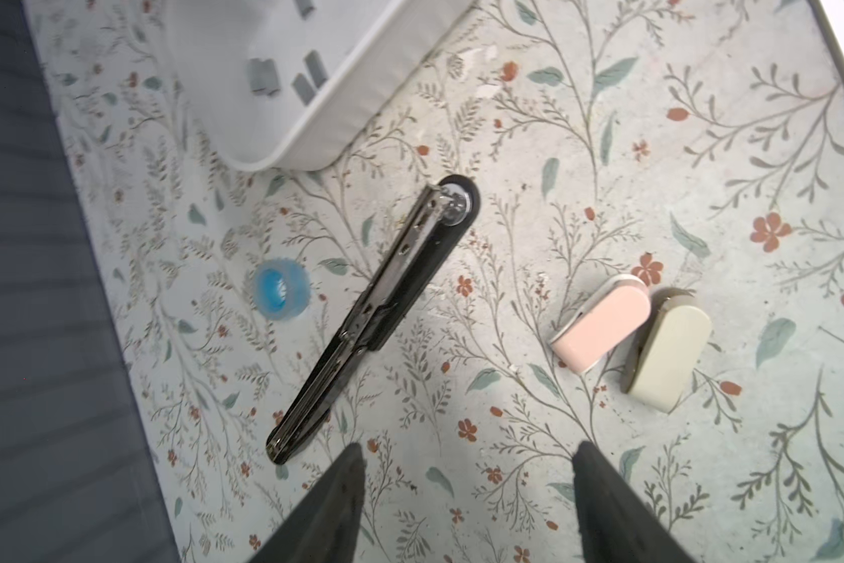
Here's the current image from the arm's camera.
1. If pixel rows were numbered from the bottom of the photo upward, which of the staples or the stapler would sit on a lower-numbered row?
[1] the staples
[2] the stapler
2
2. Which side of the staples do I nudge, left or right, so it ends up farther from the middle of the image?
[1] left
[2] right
2
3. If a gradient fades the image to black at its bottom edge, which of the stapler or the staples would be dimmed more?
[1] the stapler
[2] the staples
1
